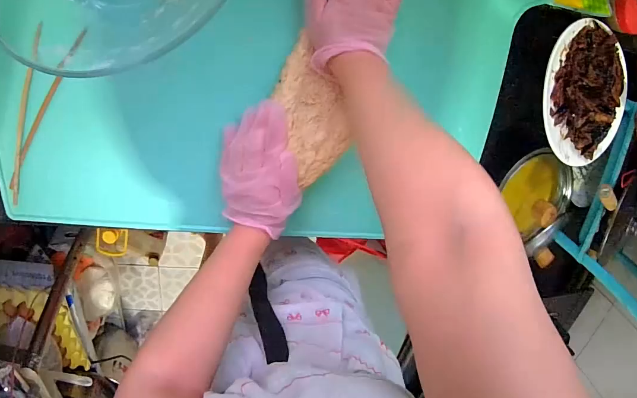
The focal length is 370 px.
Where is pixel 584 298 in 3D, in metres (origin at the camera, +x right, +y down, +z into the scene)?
(0.693, 0.247, 0.732)

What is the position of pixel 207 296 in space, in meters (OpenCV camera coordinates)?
(-0.113, 0.099, 0.351)

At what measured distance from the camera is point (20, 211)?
373 mm

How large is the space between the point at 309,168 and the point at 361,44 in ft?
0.497

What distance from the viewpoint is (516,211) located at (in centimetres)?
54.4

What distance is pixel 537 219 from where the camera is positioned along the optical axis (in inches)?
20.70

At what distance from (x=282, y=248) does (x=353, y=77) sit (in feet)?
1.338

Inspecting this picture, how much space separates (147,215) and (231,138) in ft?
0.490

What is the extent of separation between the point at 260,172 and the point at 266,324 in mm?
193

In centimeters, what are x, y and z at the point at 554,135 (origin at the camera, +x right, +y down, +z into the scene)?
(33.6, -9.1, 43.7)

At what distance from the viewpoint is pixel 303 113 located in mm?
413

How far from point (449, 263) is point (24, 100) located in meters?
0.475

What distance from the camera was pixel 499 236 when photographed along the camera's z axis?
0.718ft

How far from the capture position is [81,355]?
76.0 centimetres

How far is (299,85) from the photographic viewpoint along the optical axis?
1.283ft

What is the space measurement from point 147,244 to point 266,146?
2.731 feet

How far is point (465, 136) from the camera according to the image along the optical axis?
0.494 m

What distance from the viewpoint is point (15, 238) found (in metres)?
0.764
